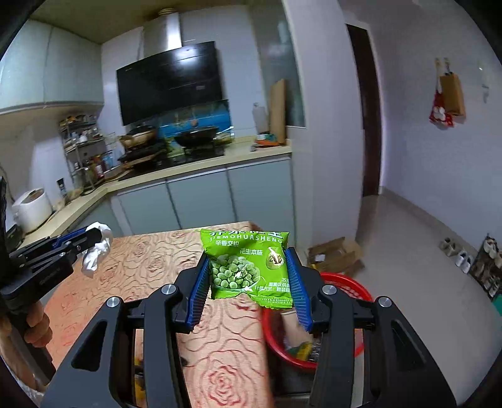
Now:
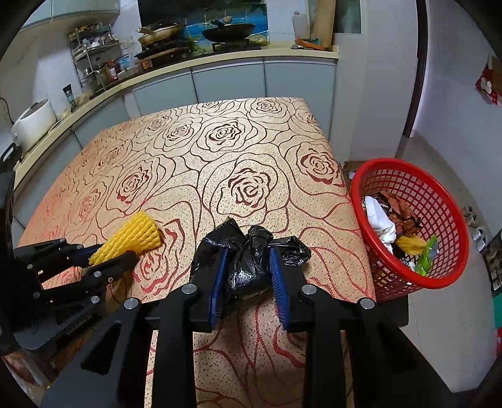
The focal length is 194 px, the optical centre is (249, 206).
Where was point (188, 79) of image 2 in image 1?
[164, 188]
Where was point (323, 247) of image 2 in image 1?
[236, 349]
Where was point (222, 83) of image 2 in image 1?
[193, 191]
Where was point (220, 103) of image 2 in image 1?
[185, 232]
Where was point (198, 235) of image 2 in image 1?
hidden
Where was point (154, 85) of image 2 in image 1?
[136, 192]
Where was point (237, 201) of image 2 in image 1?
hidden
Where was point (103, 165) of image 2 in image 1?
[104, 282]
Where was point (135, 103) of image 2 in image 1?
[120, 206]
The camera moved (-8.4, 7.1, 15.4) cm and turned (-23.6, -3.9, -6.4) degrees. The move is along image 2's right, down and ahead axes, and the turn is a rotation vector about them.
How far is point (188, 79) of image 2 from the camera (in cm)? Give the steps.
In image 1: (164, 188)
Lens distortion: too large to triangulate
Depth ≈ 79.9 cm
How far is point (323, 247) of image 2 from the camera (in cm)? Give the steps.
In image 1: (236, 349)
Lens distortion: too large to triangulate
Depth ≈ 15.7 cm
